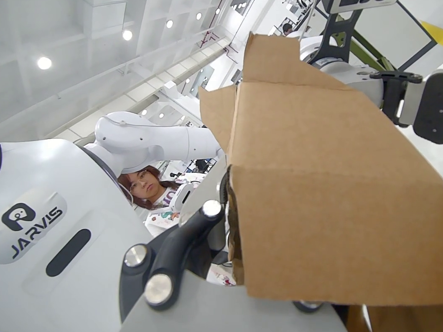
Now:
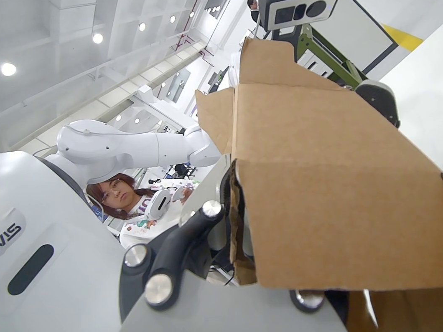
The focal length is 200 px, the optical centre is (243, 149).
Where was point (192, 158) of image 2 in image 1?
[220, 153]
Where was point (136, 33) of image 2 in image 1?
[163, 30]
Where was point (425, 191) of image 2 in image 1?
moved
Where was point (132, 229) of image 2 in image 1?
[156, 219]
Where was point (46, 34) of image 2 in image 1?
[79, 30]
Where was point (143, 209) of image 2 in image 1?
[168, 201]
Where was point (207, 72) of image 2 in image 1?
[230, 68]
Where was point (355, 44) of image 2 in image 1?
[389, 40]
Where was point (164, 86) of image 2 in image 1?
[188, 82]
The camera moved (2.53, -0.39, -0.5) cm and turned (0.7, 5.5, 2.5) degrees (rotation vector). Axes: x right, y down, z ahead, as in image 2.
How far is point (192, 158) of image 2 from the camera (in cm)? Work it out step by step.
Same point in image 1: (220, 153)
Lens distortion: small
Corrected for the turn = (220, 153) rotated by (-0.7, -5.5, -2.5) degrees = (201, 157)
Parallax in x = 201 - 192 = 9 px, too small to triangulate
Estimated depth ≈ 53.9 cm
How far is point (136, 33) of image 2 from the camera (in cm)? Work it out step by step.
Same point in image 1: (163, 30)
Lens distortion: small
Corrected for the turn = (163, 30) rotated by (-0.7, -5.5, -2.5) degrees = (135, 32)
Parallax in x = 135 - 136 = -1 px, too small to triangulate
Estimated depth ≈ 513.7 cm
